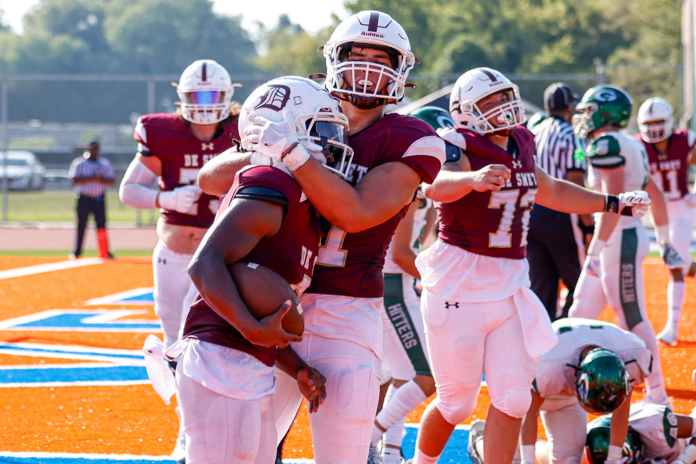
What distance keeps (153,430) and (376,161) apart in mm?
4527

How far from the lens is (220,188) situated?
5.38m

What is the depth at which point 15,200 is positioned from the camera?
51.9 metres

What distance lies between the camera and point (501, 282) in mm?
6996

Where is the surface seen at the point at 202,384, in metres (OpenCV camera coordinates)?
(-0.40, 0.42, 4.51)

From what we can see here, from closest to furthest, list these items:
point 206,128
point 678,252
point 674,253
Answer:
point 206,128 → point 674,253 → point 678,252

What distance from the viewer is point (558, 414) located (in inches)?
299

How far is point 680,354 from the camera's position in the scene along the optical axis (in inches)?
512

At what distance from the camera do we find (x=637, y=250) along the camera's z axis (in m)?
10.6

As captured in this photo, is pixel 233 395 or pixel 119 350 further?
pixel 119 350

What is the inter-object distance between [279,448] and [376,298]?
2.88 m

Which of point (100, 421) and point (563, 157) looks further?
point (563, 157)

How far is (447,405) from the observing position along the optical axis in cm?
687

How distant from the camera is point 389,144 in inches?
202

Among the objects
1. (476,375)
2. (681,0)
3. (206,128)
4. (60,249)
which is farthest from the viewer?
(681,0)

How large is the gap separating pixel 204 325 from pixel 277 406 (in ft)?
2.01

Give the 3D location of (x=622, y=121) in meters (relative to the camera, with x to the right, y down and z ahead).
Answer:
(1.79, -0.72, 10.77)

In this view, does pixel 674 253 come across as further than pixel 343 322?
Yes

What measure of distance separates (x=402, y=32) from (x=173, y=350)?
1373 mm

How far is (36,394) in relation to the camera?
10.8m

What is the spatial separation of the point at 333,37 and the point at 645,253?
5486 mm

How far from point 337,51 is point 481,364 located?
1.86 metres

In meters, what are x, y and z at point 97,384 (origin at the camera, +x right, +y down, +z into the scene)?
(-1.72, 1.05, 11.33)
